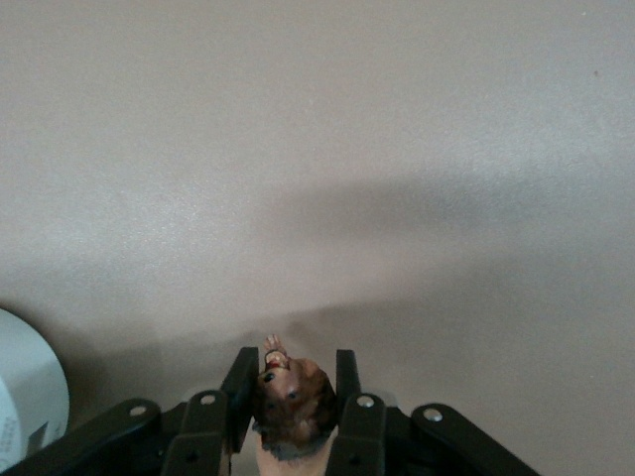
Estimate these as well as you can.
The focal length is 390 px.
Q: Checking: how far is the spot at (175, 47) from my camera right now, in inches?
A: approx. 8.1 in
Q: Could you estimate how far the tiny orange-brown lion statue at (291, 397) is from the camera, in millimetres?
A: approx. 141 mm
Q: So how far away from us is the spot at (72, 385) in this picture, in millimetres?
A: approx. 216 mm
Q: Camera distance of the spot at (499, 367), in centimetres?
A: approx. 22.7 cm
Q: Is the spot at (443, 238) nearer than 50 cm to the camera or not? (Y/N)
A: Y
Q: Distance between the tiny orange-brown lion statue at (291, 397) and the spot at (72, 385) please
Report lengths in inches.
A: approx. 6.0 in
